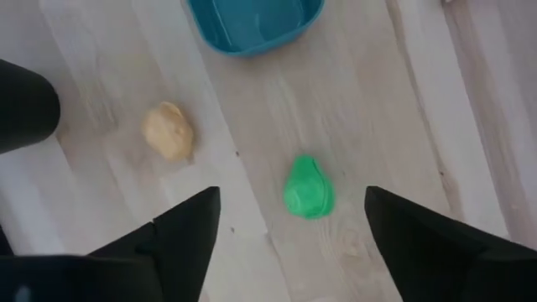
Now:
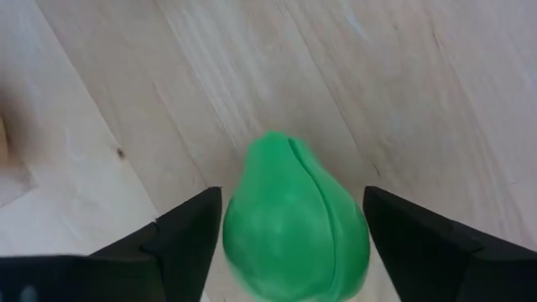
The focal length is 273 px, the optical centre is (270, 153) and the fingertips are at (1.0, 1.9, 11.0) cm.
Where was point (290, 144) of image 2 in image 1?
[313, 164]
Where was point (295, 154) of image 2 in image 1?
[314, 169]
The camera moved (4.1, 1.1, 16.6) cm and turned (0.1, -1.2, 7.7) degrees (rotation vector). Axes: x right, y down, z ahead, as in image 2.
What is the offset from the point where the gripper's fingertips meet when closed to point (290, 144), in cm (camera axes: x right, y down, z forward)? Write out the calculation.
In image 1: (313, 164)
Lens distortion: small
Corrected for the turn = (313, 164) rotated by (-0.1, 1.2, -7.7) degrees = (320, 158)
Parallax in x = 320 − 290 = 30 px
Pixels from centre = 320 − 270 = 50 px
Depth = (focal length × move right − pixels from centre × move ahead) / parallax = (273 × 4.1 − 50 × 16.6) / 30 = (1119.3 − 830) / 30 = 289.3 / 30 = 9.6 cm
Right of the camera = (x − centre x) × depth / focal length = (290 − 270) × 9.6 / 273 = 0.7 cm
Down from the camera = (y − centre y) × depth / focal length = (144 − 153) × 9.6 / 273 = -0.3 cm
Offset = (right, down, depth) − fingertips = (0.7, -0.3, 9.6) − (1.0, 1.9, 11.0) = (-0.3, -2.2, -1.4) cm
Between the fingers? no
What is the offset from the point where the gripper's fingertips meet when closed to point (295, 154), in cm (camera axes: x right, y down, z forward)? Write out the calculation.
In image 1: (314, 169)
Lens distortion: small
Corrected for the turn = (314, 169) rotated by (-0.1, 1.2, -7.7) degrees = (322, 163)
Parallax in x = 322 − 295 = 27 px
Pixels from centre = 322 − 270 = 52 px
Depth = (focal length × move right − pixels from centre × move ahead) / parallax = (273 × 4.1 − 52 × 16.6) / 27 = (1119.3 − 863.2) / 27 = 256.1 / 27 = 9.5 cm
Right of the camera = (x − centre x) × depth / focal length = (295 − 270) × 9.5 / 273 = 0.9 cm
Down from the camera = (y − centre y) × depth / focal length = (154 − 153) × 9.5 / 273 = 0.0 cm
Offset = (right, down, depth) − fingertips = (0.9, 0.0, 9.5) − (1.0, 1.9, 11.0) = (-0.1, -1.9, -1.5) cm
Between the fingers? no
